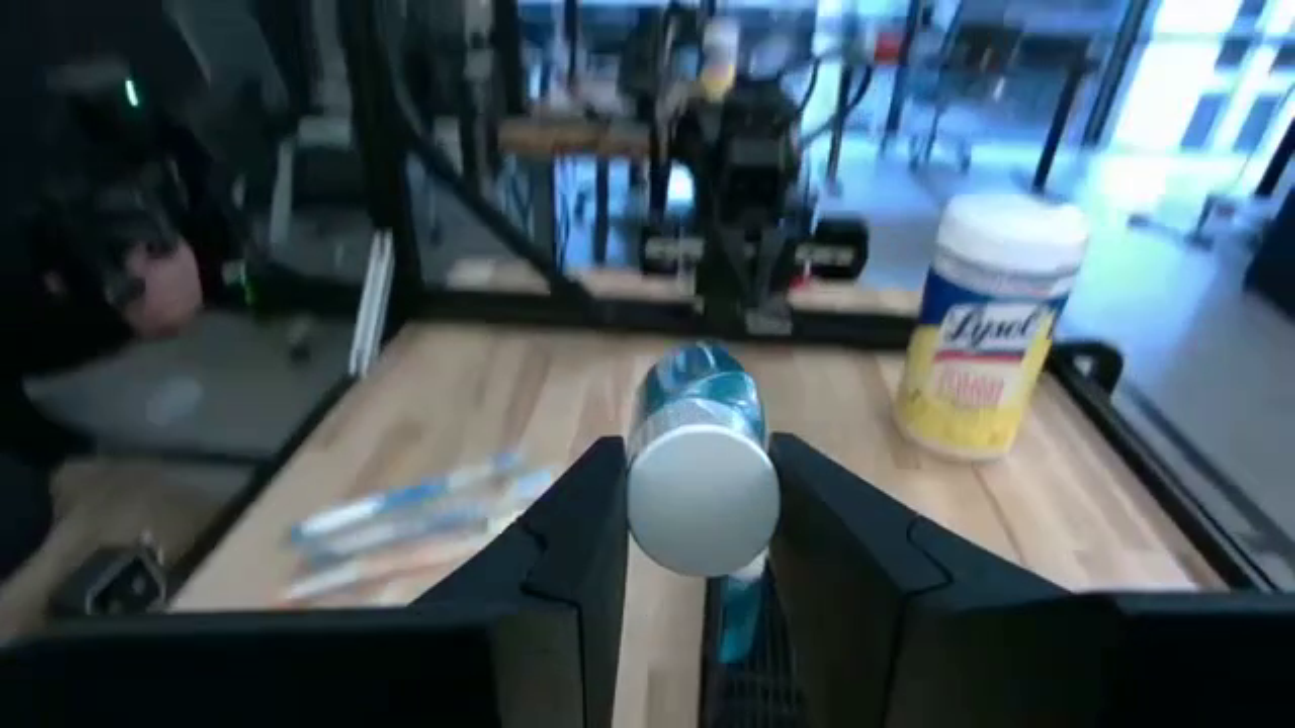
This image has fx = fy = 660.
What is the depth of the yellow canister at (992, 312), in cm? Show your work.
Actual size ≈ 22.5 cm
Edge pixels: (956, 458), (1022, 195)
Apparent size = √((1022 - 956)² + (458 - 195)²) = 271 px
Depth = focal length · actual size / apparent size = 660 · 22.5 / 271 = 54.8 cm
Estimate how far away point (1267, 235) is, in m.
2.816
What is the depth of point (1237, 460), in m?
1.888
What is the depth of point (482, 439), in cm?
59.3
